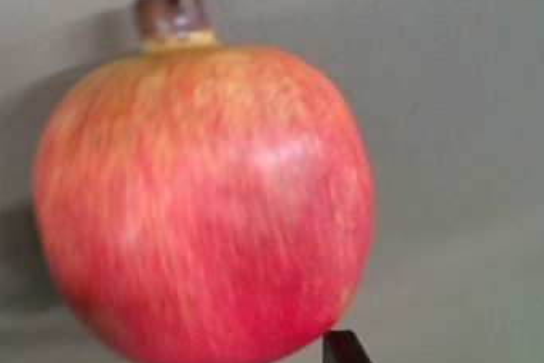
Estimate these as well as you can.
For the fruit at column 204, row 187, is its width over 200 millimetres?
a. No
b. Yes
a. No
